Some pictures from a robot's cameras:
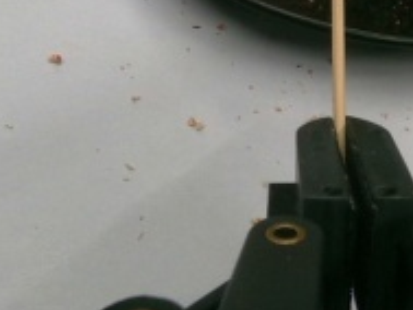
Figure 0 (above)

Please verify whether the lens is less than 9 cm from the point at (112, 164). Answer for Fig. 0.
No.
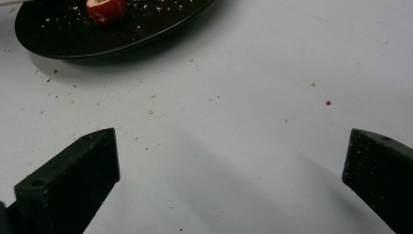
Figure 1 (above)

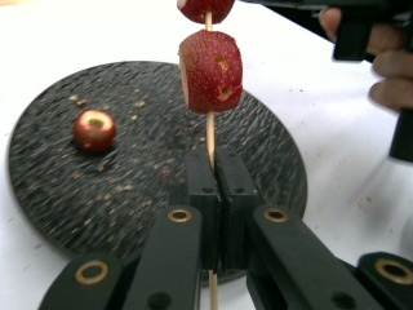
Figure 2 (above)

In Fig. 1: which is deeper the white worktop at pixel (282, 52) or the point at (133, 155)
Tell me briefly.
the white worktop at pixel (282, 52)
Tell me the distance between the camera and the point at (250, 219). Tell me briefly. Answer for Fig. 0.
That's 13.7 cm.
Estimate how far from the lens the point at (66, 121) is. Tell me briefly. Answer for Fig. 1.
16.1 cm, roughly.
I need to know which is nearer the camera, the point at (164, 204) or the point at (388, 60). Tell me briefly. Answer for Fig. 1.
It looks like the point at (164, 204) is nearer.
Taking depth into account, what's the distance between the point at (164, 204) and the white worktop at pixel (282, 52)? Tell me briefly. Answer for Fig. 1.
Looks like 12.3 cm.
